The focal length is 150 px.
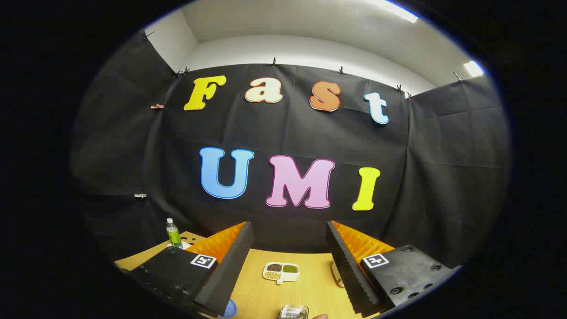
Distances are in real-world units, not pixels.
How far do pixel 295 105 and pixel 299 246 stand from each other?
3.060 feet

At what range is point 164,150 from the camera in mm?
796

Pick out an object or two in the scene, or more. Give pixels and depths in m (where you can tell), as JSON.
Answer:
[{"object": "clear box", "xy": [293, 314]}, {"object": "bottle", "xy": [173, 233], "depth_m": 0.506}]

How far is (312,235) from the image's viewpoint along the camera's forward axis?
2.530ft

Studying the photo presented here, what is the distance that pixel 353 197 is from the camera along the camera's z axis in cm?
77.6

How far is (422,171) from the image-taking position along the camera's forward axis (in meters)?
0.70

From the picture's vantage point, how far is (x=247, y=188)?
2.572ft

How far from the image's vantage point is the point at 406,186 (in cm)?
75.0

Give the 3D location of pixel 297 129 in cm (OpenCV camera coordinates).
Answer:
(7.1, -18.5, 78.7)

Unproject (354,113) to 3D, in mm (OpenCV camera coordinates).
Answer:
(414, -316, 788)

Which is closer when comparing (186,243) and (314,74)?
(186,243)

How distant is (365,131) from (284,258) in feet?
3.04

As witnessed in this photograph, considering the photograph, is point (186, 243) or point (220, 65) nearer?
point (186, 243)

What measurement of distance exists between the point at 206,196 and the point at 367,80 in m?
1.34

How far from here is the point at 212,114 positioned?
0.80 m

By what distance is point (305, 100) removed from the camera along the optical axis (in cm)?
79.0

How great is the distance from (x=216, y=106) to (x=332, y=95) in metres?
0.69

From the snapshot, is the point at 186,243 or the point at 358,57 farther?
the point at 358,57
